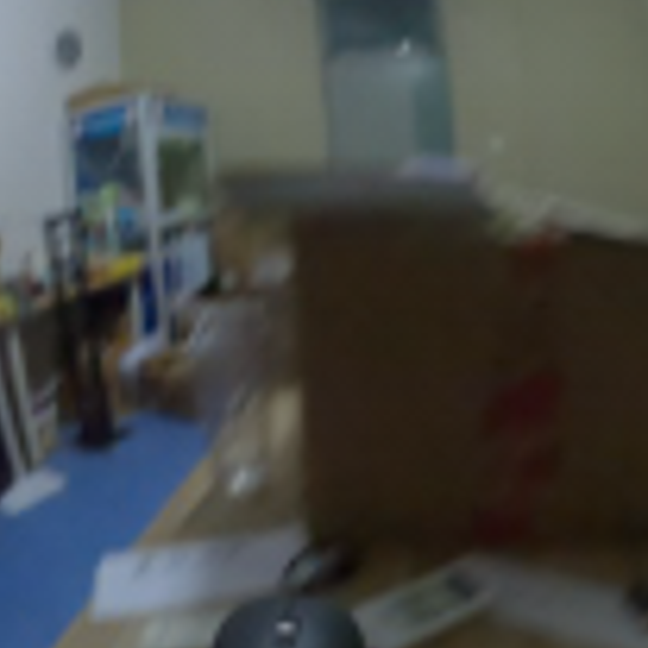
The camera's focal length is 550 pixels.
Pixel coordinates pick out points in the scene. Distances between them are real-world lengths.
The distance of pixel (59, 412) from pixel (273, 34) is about 115.5 in.
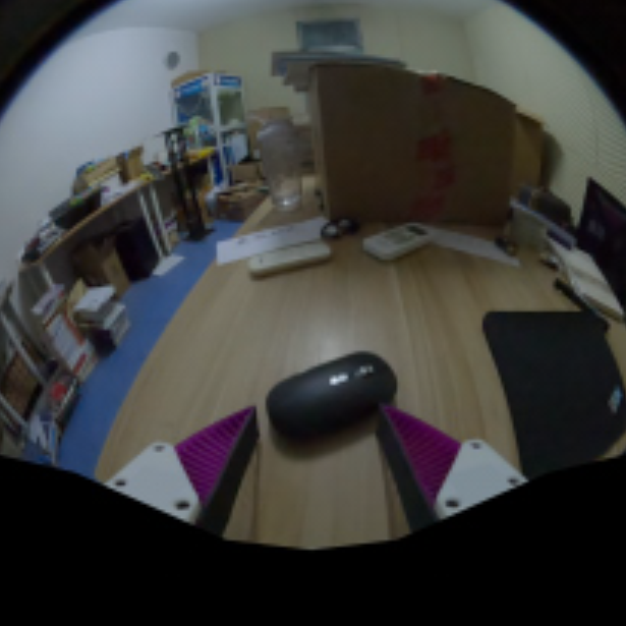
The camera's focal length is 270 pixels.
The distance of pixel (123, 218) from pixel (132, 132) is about 39.4 in.
